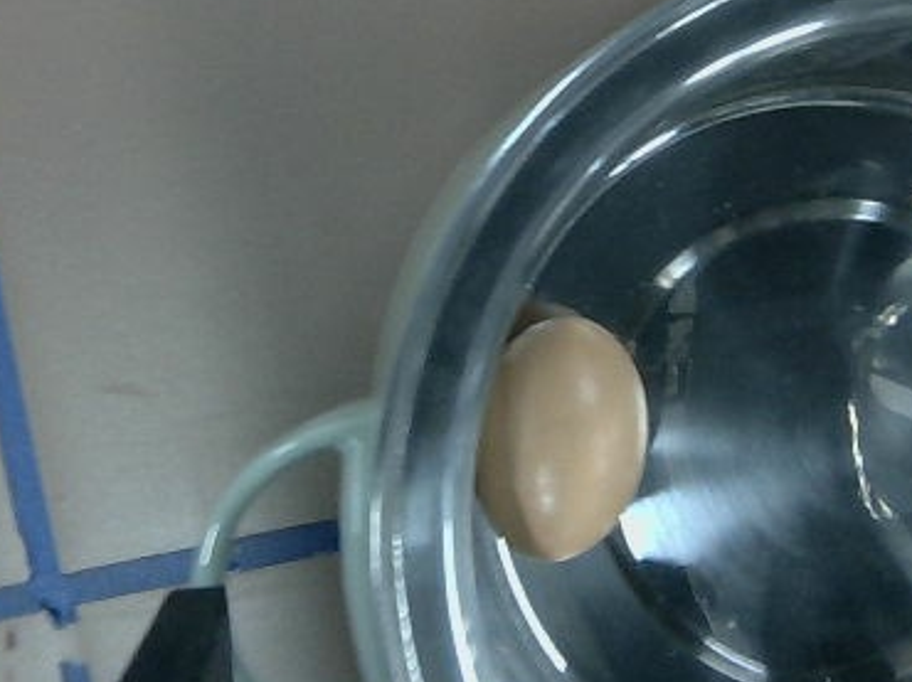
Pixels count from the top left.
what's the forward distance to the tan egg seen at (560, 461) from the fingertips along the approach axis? 11.0 cm
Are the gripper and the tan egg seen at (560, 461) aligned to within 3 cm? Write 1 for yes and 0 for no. 1
